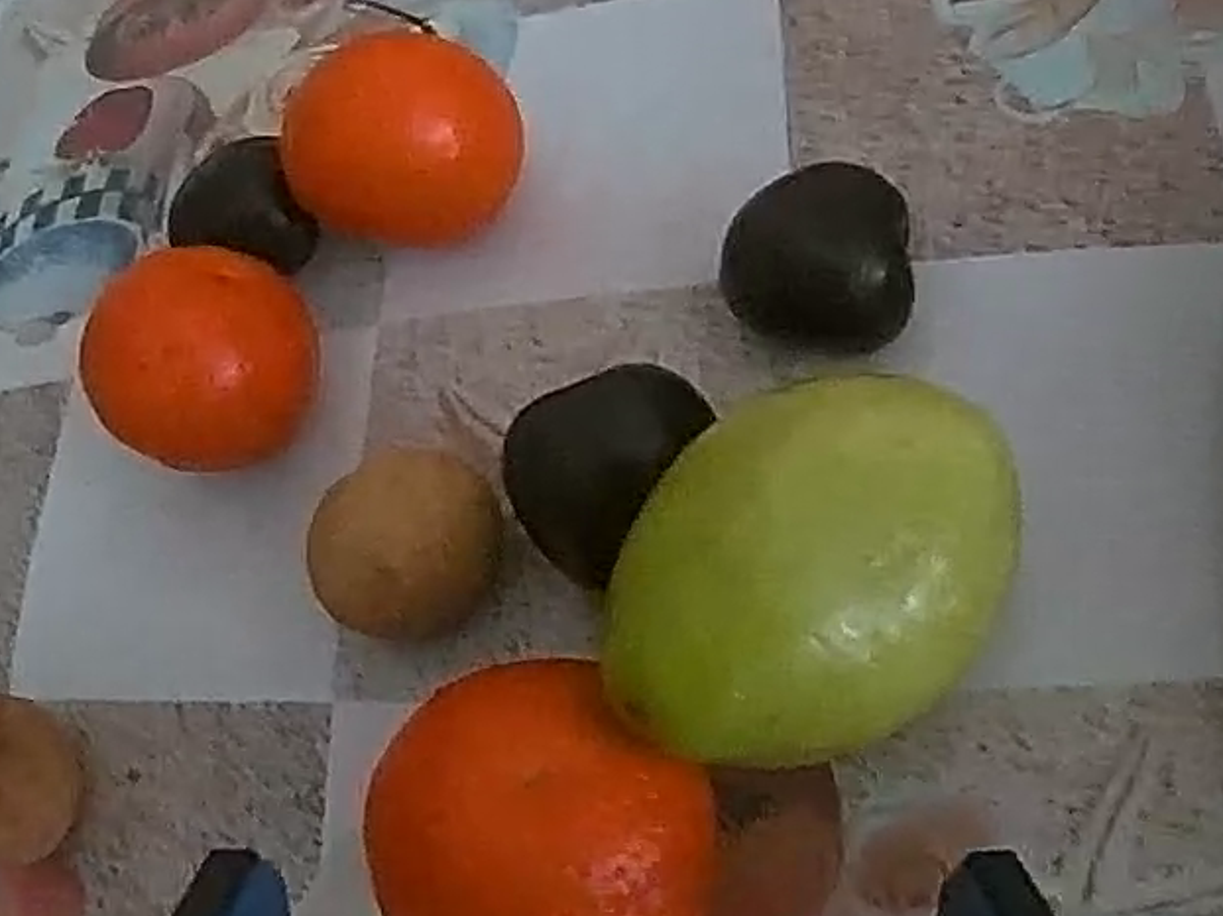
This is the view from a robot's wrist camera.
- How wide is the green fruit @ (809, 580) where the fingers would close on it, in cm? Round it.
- roughly 4 centimeters
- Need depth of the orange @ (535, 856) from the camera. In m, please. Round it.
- It's roughly 0.12 meters from the lens.
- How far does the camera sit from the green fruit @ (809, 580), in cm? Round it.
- That's 11 centimeters.
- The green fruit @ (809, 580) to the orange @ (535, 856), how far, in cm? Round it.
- They're about 4 centimeters apart.
